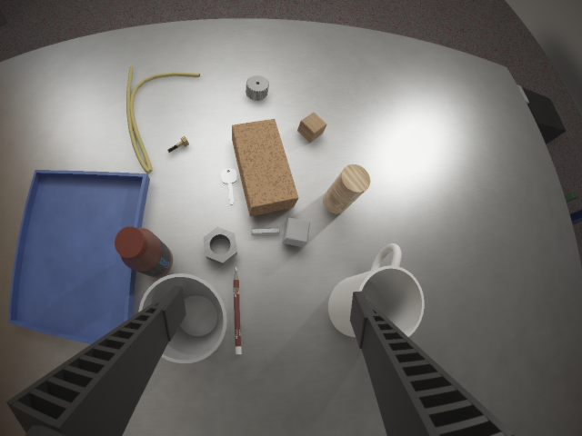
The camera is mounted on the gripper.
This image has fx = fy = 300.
quick check: the cup @ (195, 319) or the bottle @ (144, 252) closer to cam?
the bottle
How far does the nut @ (217, 235) lie from the point of view of this shot in metres?
approx. 0.353 meters
What is the Euclidean distance between the pen @ (236, 314) and the cylinder @ (346, 188) in metres?
approx. 0.195 meters
The surface at (212, 321): more than 0.1 meters from the lens or not?
yes
distance from camera to the cylinder @ (346, 188) in metres?
approx. 0.332 meters
